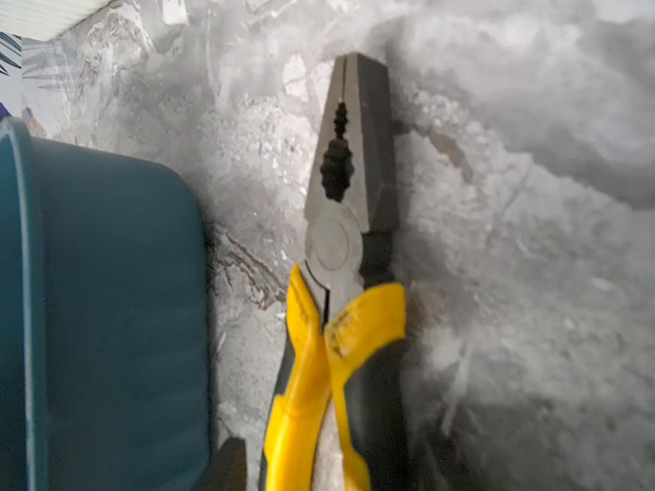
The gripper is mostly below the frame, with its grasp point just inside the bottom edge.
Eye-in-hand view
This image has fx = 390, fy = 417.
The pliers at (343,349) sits 0.027 meters from the gripper's fingertips.
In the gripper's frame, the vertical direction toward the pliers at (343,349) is up.
